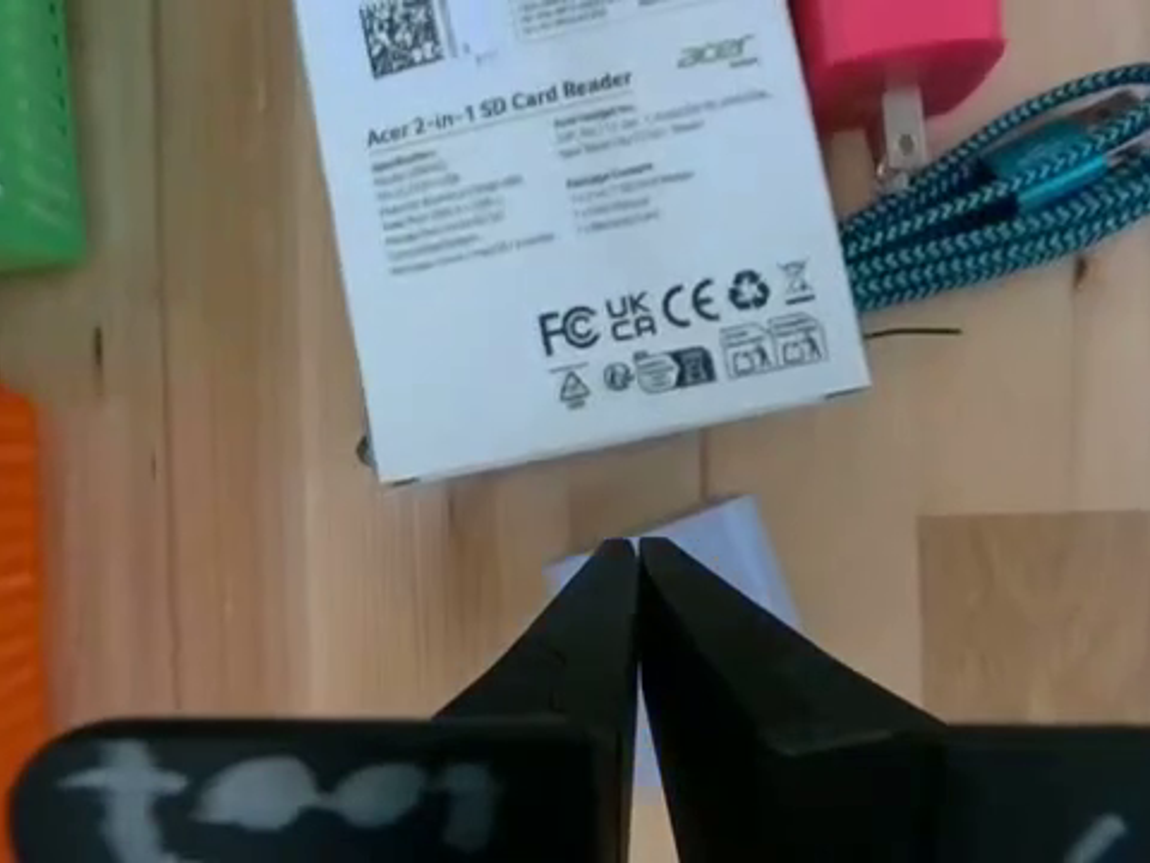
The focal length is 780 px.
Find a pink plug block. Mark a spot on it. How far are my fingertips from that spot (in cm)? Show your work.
Where the fingertips would meet: at (643, 575), depth: about 11.0 cm
Pink plug block: at (878, 44), depth: about 12.8 cm
Ahead = object depth - fingertip depth = 12.8 - 11.0 = 1.8 cm
Right of the fingertips: about 4.1 cm
Down from the fingertips: about -8.5 cm
Straight-line distance = sqrt(ahead^2 + right^2 + down^2) = sqrt(1.8^2 + 4.1^2 + (-8.5)^2) = 9.6 cm
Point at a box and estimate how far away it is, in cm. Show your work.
Location: (600, 300)
Edge pixels: (339, 244), (821, 160)
Apparent size = sqrt((821 - 339)^2 + (244 - 160)^2) = 489 px
Physical size: about 8.1 cm
Depth = focal length * physical size / apparent size = 780 * 8.1 / 489 = 12.9 cm
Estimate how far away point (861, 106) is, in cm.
14.4
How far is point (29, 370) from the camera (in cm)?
18.1
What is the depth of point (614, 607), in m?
0.081
